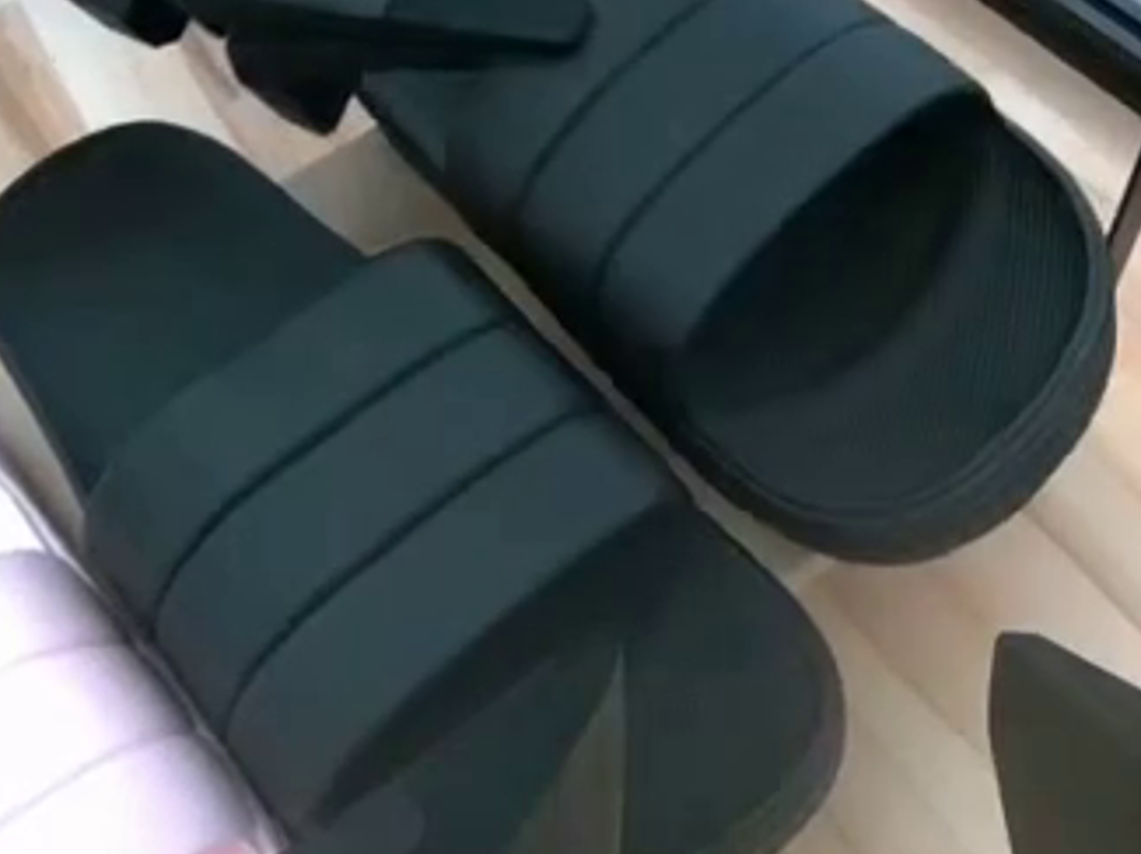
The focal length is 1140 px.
| gripper opening for the black slide at (845,393) | 85 millimetres |
| the black slide at (845,393) depth value | 223 millimetres |
| real length of the black slide at (845,393) | 122 millimetres |
